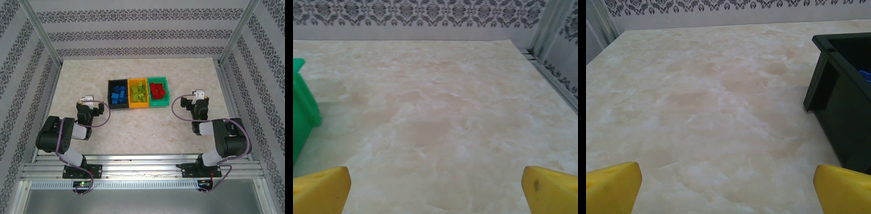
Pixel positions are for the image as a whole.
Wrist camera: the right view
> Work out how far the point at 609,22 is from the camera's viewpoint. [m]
Looks like 0.431 m.
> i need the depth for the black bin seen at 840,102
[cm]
Depth: 15.5 cm.
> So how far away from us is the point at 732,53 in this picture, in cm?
Close to 32.7 cm.
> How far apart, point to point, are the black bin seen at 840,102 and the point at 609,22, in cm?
Roughly 52.2 cm.
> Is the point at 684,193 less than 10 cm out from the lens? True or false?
False
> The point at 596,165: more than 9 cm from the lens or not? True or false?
True
